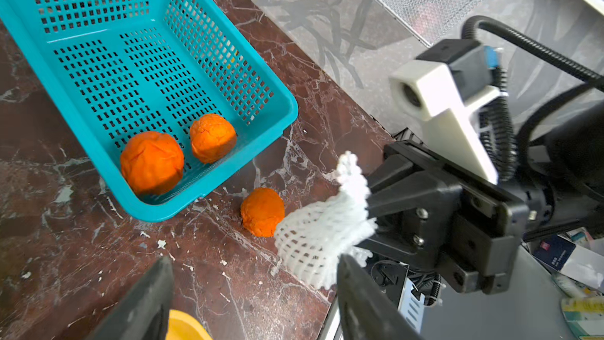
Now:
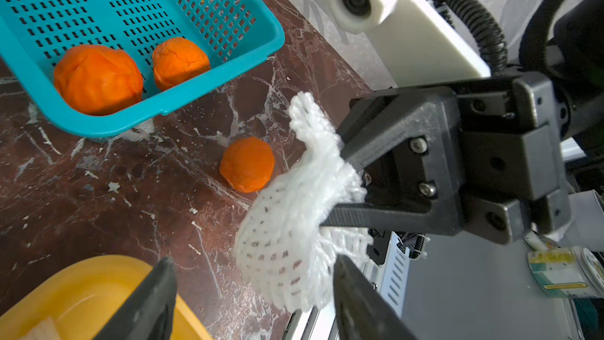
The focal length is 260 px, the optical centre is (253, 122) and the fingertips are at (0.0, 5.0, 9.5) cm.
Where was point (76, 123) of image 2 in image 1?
[140, 210]
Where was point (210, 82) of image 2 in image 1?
[239, 164]
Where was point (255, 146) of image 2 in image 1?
[274, 197]
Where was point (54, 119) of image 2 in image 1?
[122, 204]
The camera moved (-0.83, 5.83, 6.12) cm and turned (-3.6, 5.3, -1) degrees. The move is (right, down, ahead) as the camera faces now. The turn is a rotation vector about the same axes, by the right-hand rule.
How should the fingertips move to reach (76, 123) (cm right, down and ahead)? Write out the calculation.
Same point in image 1: (140, 210)
Lens distortion: small, but non-square pixels can throw off triangulation
Depth by eye ≈ 16.3 cm
Right of the camera = (x - centre x) × depth / focal length = (76 - 253) × 16.3 / 260 = -11.1 cm
Down from the camera = (y - centre y) × depth / focal length = (123 - 122) × 16.3 / 260 = 0.1 cm
From the fingertips = (right, down, depth) - fingertips = (-11.1, 0.1, 16.3) - (0.0, 5.0, 9.5) = (-11.1, -4.9, 6.8) cm
Would closing now pinch that exact spot? no
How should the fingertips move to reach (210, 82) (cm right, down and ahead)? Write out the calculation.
Same point in image 1: (239, 164)
Lens distortion: small, but non-square pixels can throw off triangulation
Depth by eye ≈ 23.1 cm
Right of the camera ≈ -3.8 cm
Down from the camera ≈ -3.3 cm
From the fingertips = (right, down, depth) - fingertips = (-3.8, -3.3, 23.1) - (0.0, 5.0, 9.5) = (-3.8, -8.3, 13.6) cm
Would closing now pinch that exact spot? no
